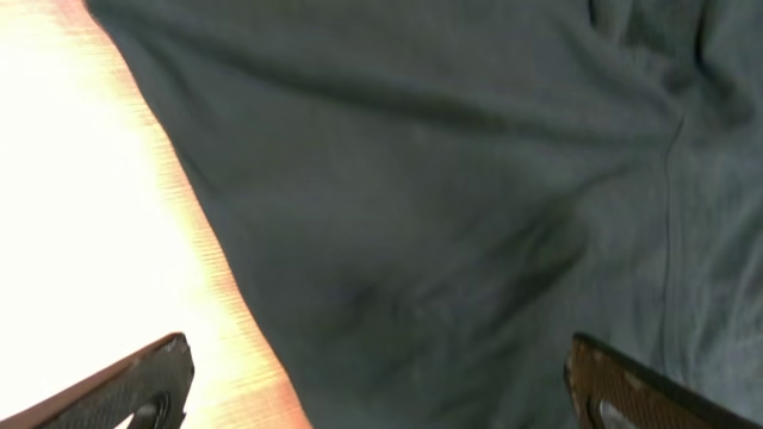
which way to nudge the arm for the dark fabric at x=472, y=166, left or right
Right.
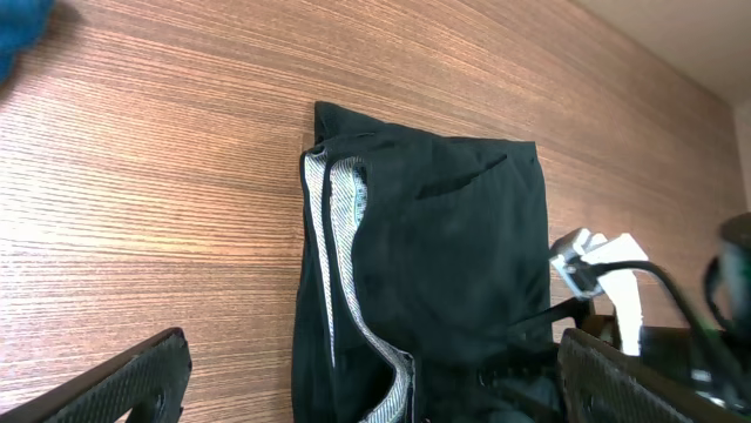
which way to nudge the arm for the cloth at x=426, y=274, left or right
Right.
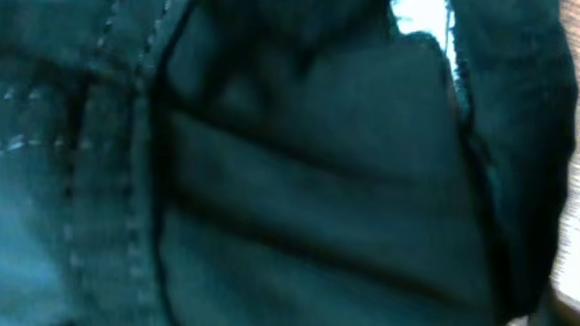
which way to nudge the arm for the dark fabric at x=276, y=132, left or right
Left.
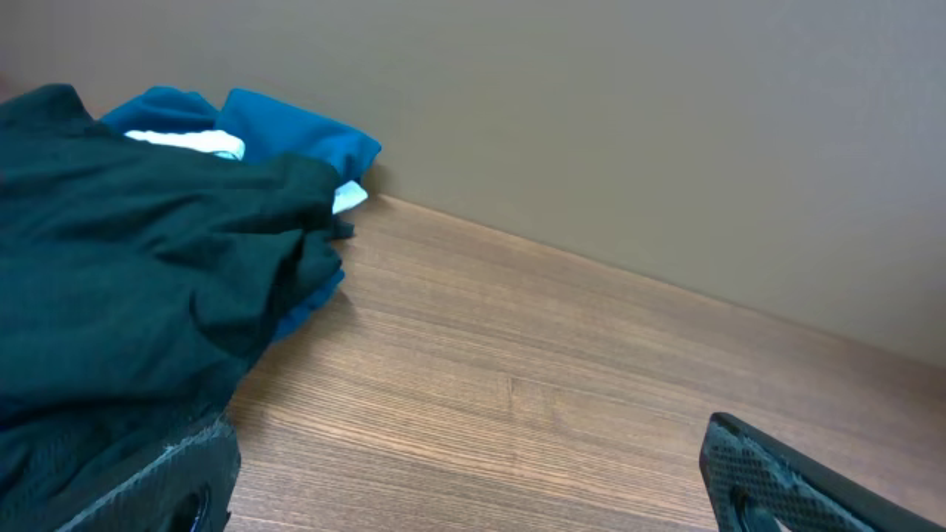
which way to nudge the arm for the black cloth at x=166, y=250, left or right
Left.
